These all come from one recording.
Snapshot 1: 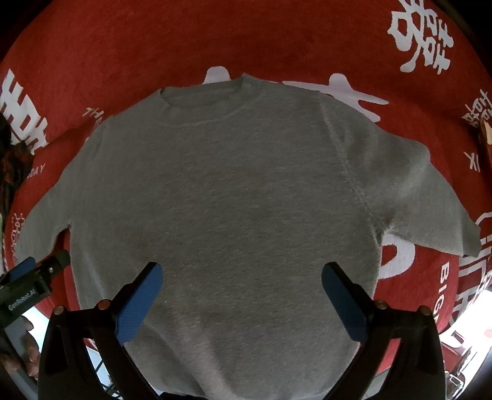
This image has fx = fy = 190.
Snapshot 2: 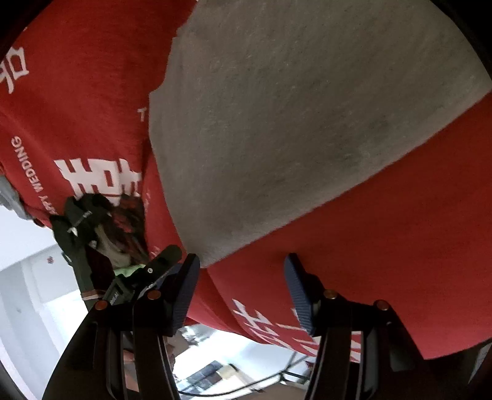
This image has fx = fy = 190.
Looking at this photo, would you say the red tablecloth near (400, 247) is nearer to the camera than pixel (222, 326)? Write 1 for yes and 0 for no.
1

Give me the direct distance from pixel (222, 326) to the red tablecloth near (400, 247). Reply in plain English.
Close to 0.402 m.

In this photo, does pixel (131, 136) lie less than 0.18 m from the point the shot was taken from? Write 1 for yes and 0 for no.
0

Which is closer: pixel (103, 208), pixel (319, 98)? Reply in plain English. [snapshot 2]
Looks like pixel (319, 98).

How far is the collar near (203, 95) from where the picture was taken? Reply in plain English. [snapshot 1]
Maybe 0.230 m.

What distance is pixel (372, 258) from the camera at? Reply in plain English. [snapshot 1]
0.160 m.

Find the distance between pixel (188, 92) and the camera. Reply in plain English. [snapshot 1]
I'd estimate 0.236 m.

